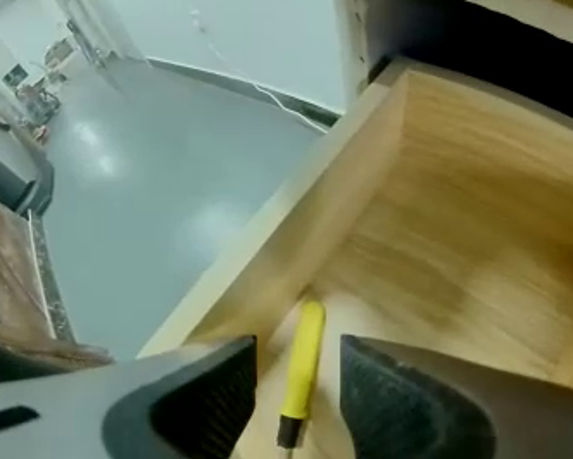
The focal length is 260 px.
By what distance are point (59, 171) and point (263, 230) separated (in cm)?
229.1

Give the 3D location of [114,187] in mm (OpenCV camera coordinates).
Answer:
(-953, -223, 1294)

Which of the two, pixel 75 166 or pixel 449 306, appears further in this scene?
pixel 75 166

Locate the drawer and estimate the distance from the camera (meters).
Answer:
(506, 206), 0.176 meters

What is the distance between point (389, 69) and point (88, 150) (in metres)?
2.12

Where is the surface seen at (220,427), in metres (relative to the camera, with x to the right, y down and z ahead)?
(-0.024, 0.069, 0.079)

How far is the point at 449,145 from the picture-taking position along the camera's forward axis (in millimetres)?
176

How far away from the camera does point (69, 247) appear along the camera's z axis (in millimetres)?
1176

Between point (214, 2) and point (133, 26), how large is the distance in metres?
1.38

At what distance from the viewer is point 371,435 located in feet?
0.25

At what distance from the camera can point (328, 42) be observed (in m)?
0.68

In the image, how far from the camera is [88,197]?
1.33 m

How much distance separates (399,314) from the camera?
7.03 inches

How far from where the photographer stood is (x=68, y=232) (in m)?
1.24

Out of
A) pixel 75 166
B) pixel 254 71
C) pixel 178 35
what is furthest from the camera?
pixel 75 166

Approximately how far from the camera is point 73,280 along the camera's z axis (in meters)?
1.06

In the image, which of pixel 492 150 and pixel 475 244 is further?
pixel 475 244

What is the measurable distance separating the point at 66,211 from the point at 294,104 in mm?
1467
